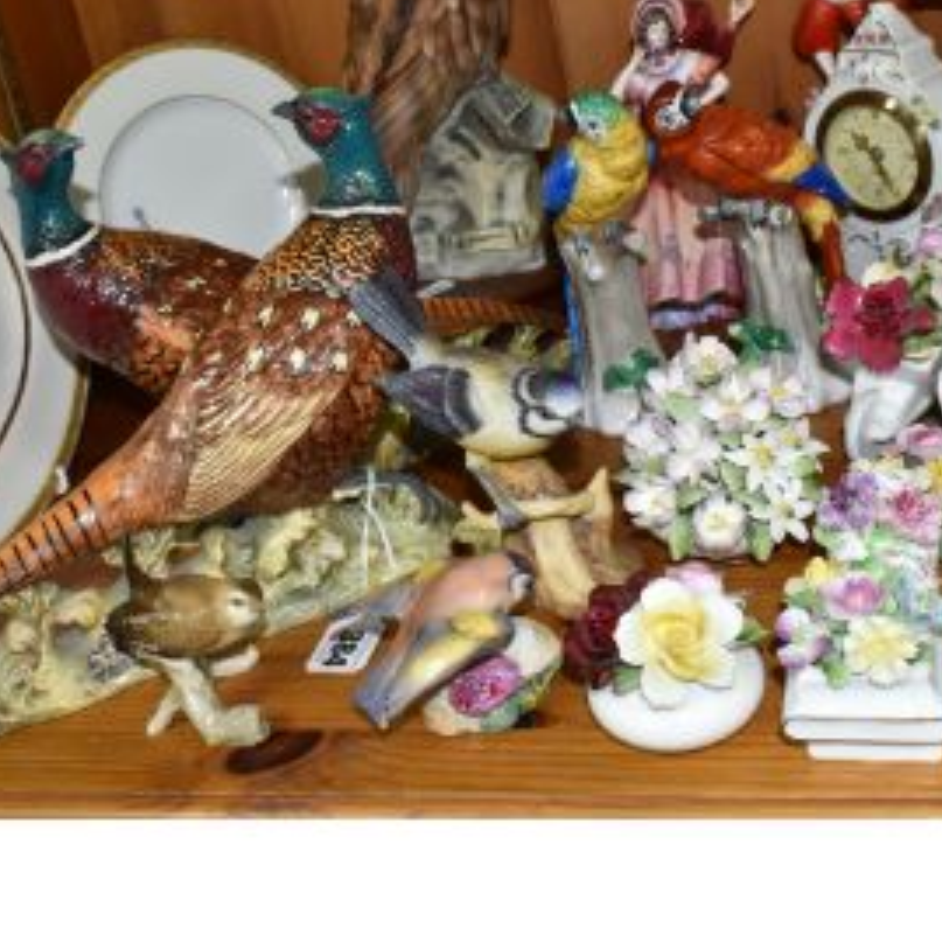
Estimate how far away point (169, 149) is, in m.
1.280
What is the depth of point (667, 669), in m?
0.852
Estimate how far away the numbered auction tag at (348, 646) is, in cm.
100.8
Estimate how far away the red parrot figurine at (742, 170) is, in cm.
111.4
